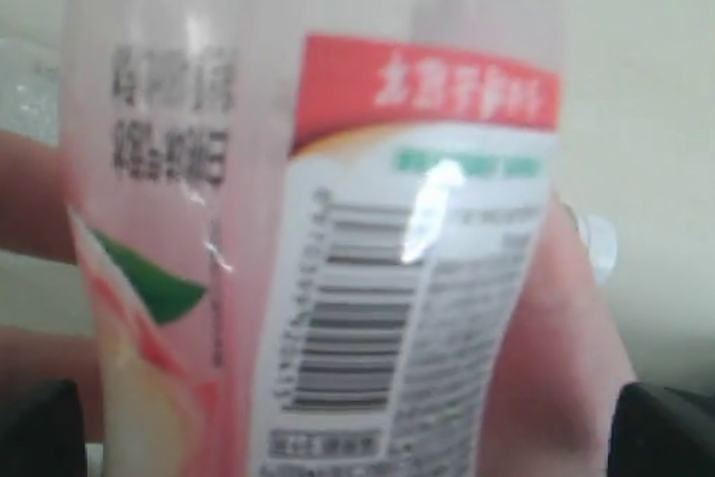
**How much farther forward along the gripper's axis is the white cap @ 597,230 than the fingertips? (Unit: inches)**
5.0 inches

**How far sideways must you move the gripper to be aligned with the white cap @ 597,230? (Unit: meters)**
0.087 meters right

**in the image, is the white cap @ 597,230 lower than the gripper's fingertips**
no

